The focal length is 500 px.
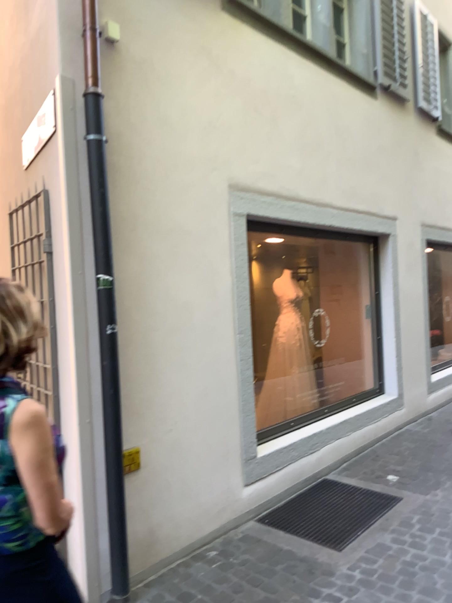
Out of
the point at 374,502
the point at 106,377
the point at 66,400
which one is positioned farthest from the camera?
the point at 374,502

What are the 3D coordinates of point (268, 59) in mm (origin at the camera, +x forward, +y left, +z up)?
(3668, -306, 1777)

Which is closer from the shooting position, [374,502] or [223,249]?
[223,249]

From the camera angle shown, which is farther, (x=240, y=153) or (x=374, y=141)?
(x=374, y=141)

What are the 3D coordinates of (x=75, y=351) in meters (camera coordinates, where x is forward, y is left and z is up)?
(2.44, 0.74, -0.25)

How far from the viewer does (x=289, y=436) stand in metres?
3.90

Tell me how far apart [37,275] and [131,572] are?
1.80 m

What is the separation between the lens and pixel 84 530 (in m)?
2.45

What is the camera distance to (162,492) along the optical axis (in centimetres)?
279

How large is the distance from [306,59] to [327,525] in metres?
3.52

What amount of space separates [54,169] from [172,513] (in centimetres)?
198

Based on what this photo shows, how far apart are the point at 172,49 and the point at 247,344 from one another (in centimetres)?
190

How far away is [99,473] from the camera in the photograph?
8.05 ft

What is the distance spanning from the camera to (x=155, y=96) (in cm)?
283

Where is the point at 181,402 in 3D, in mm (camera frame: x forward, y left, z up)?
(2932, 269, -608)

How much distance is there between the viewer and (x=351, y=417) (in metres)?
4.50

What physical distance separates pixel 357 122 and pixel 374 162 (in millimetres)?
421

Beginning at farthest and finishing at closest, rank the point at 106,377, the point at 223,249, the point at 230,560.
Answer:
the point at 223,249
the point at 230,560
the point at 106,377

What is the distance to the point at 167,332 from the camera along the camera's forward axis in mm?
2859

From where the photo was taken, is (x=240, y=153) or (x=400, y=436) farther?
(x=400, y=436)

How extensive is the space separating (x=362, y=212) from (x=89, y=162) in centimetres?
292

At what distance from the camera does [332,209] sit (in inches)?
168

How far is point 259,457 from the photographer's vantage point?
3.50 metres
